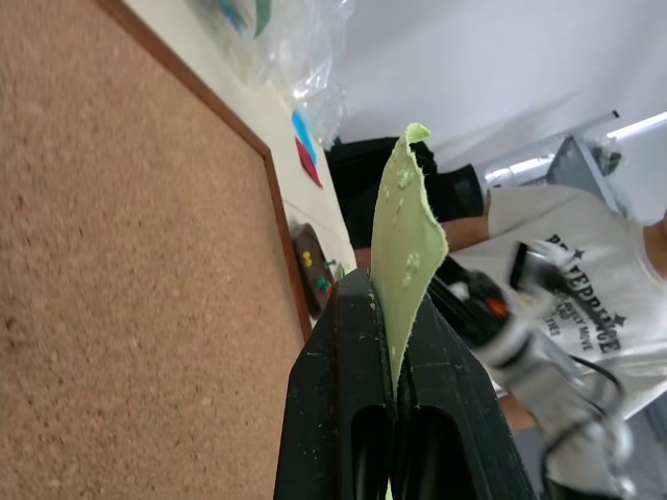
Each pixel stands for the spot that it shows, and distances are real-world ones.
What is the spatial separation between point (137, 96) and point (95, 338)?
131mm

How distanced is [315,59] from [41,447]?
0.46 m

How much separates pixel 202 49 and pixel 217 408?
0.28m

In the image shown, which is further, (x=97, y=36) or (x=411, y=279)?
(x=97, y=36)

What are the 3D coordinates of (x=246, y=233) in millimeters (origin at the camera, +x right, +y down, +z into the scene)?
(-61, -12, 289)

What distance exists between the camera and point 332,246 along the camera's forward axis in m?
0.57

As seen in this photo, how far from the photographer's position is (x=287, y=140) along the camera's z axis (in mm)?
488

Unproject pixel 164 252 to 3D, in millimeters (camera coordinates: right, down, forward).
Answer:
(-78, 1, 190)

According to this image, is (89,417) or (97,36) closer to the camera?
(89,417)

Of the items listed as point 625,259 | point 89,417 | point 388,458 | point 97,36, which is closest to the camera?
point 388,458

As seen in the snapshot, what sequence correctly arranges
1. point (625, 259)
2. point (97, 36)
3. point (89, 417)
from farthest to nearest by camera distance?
point (625, 259) > point (97, 36) > point (89, 417)

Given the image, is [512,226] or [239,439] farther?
[512,226]

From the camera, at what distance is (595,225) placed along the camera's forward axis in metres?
0.86

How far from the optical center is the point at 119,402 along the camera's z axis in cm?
14.2

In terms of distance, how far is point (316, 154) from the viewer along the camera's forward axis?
631 millimetres

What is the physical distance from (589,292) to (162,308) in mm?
880

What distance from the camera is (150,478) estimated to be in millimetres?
144

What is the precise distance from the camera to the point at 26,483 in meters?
0.11

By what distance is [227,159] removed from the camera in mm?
298

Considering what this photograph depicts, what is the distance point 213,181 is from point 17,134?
5.10 inches

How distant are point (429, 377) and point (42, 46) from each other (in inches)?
7.43

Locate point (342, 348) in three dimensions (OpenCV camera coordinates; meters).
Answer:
(0.001, 0.016, 0.067)

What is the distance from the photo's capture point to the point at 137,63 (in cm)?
21.9
